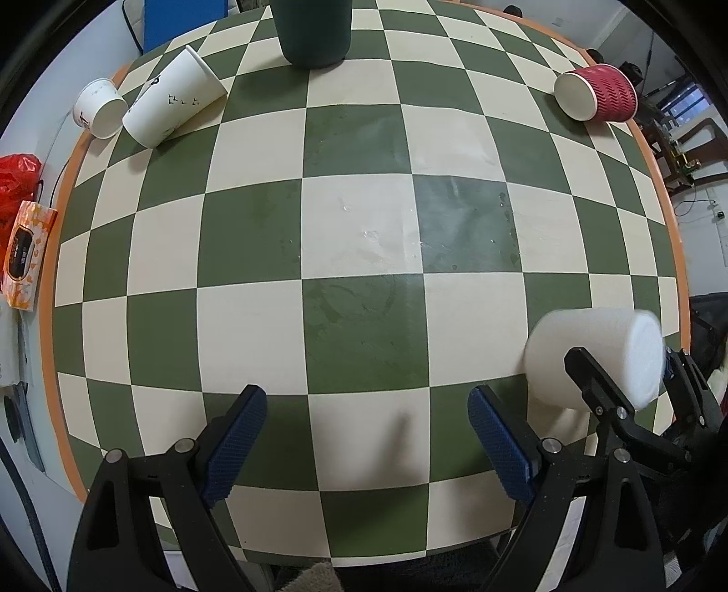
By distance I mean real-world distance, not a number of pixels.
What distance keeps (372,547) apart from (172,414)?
0.634 ft

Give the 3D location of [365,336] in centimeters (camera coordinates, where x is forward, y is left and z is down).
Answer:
(17.8, 0.1, 1.8)

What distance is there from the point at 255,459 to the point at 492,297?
206 millimetres

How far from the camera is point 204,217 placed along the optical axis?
0.586 ft

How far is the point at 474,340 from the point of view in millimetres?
181

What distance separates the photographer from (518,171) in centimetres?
19.3

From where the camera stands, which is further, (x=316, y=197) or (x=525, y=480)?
(x=316, y=197)

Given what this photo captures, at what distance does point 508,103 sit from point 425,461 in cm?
33.4

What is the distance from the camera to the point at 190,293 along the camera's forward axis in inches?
6.88

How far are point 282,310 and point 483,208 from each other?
163 millimetres

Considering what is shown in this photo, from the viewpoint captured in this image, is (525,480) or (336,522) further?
(336,522)

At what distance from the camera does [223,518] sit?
162 millimetres

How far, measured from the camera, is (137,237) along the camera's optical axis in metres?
0.174

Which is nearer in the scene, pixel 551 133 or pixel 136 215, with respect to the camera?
pixel 136 215

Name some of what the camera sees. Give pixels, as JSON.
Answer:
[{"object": "tissue pack", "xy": [27, 254]}]

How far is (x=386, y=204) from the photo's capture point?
0.606 ft

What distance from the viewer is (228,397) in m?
0.171

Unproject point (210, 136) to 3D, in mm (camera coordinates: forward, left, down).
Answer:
(183, 138, -152)
